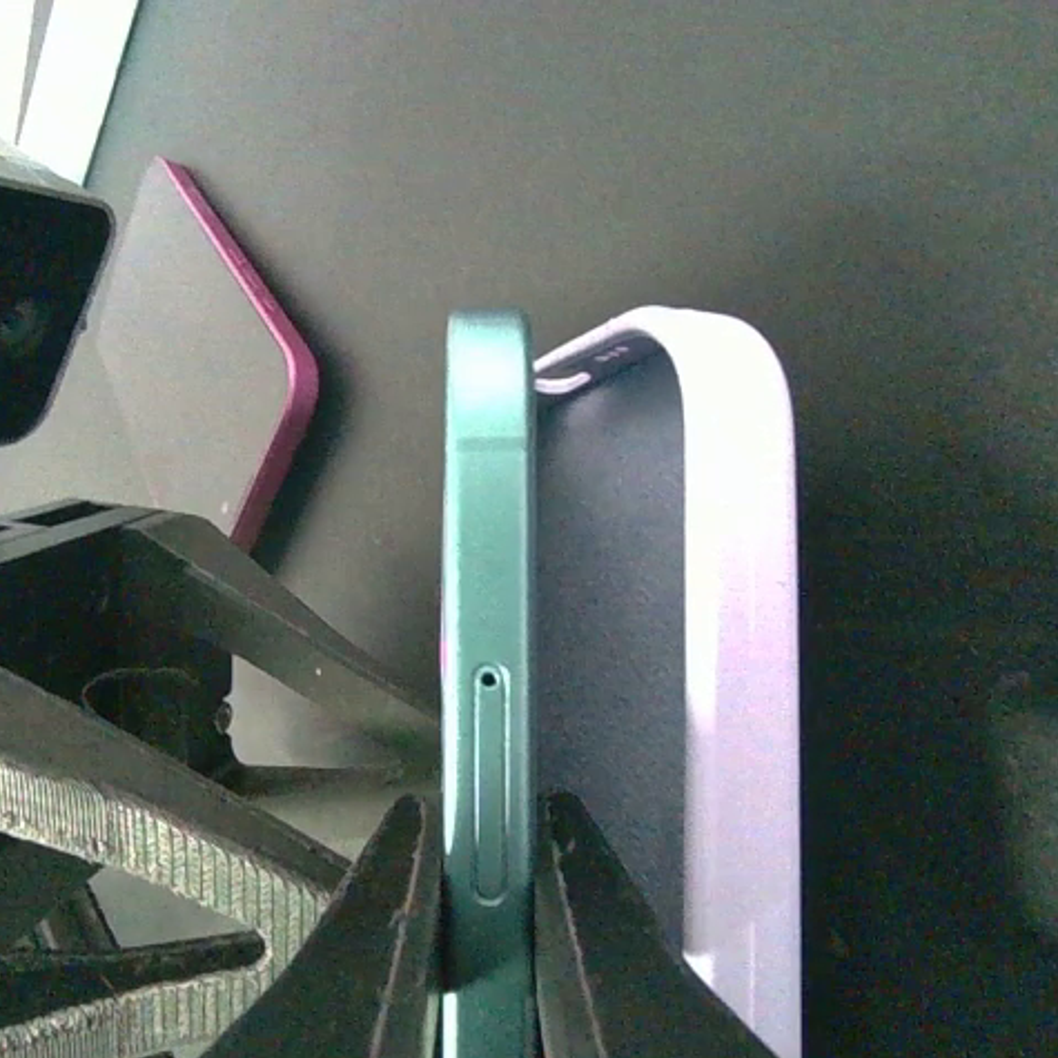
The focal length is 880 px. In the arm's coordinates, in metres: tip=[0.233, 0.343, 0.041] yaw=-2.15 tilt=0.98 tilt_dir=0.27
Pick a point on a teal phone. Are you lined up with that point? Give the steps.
Teal phone: pixel (486, 1007)
Spot straight below the gripper: (686, 801)
Gap right in the image: about 0.018 m, after correcting for the viewing angle (in raw pixels, the point is left of the landing spot)
Gap up in the image: about -0.007 m
Image right, in the arm's axes = (cos(yaw), sin(yaw)) = (cos(-2.15), sin(-2.15)) = (-0.547, -0.837)
Image up, in the arm's axes = (-sin(yaw), cos(yaw)) = (0.837, -0.547)
Move = gap right * image right + gap up * image up = 0.018 * (-0.547, -0.837) + (-0.007) * (0.837, -0.547) = (-0.016, -0.011) m
Goal = tip + move = (0.233, 0.343) + (-0.016, -0.011) = (0.217, 0.332) m
Length of the move = sqrt((-0.016)^2 + (-0.011)^2) = 0.019 m
Lined up (within 0.02 m)? 0.019 < 0.02, so yes
